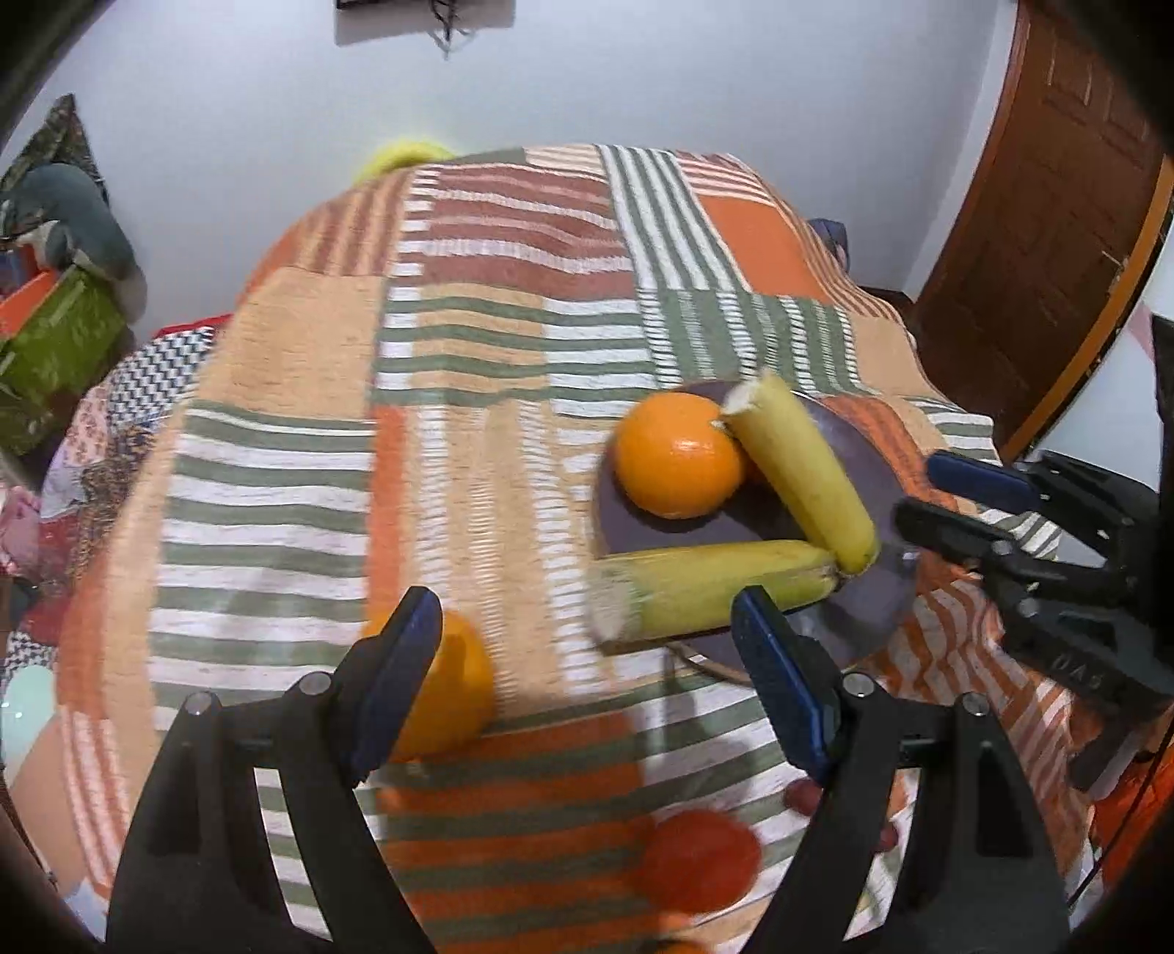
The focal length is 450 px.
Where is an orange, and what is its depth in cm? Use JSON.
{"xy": [679, 465], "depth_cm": 20.4}
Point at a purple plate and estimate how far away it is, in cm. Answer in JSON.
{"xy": [862, 614], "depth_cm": 19.4}
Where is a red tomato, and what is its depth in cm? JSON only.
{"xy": [719, 849], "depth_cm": 11.2}
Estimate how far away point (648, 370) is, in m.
0.32
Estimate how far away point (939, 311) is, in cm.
152.6
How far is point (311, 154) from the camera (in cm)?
73.7
